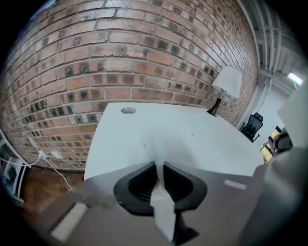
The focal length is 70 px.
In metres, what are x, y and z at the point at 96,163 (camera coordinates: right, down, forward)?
(-0.106, 0.069, 0.099)

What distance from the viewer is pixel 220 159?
15.2 centimetres

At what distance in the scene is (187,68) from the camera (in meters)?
0.323

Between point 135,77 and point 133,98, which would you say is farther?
point 133,98

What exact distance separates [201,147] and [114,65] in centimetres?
42.7

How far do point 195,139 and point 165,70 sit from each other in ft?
1.098

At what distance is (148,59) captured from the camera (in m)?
0.250

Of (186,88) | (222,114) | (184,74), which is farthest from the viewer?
(222,114)

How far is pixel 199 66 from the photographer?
33.2cm

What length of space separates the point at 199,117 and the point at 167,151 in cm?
30.5

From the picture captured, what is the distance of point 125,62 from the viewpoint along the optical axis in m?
0.228

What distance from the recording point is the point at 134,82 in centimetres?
29.3

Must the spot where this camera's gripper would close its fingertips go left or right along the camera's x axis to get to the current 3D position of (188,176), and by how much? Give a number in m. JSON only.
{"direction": "right", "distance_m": 0.025}

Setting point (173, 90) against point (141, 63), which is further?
point (173, 90)

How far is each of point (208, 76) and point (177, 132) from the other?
51.2 cm

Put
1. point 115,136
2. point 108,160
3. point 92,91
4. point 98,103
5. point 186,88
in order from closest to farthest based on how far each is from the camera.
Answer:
point 108,160 < point 115,136 < point 92,91 < point 98,103 < point 186,88

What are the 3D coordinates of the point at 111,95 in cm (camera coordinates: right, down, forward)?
(-20.3, -13.7, 29.0)

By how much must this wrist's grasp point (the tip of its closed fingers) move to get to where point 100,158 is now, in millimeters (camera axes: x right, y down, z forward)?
(-111, 8, 0)

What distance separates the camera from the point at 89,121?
0.310 meters

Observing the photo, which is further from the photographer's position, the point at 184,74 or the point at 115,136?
the point at 184,74

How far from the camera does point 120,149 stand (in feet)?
0.446

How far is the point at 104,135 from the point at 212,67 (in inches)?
27.78

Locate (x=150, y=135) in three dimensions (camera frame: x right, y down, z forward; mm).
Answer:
(-14, 26, 185)

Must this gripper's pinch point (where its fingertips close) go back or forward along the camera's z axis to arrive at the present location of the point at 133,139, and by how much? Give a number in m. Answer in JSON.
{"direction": "forward", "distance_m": 0.054}

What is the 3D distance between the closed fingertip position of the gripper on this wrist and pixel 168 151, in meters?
0.050

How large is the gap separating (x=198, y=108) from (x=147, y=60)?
1.518 ft

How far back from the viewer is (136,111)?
277 mm
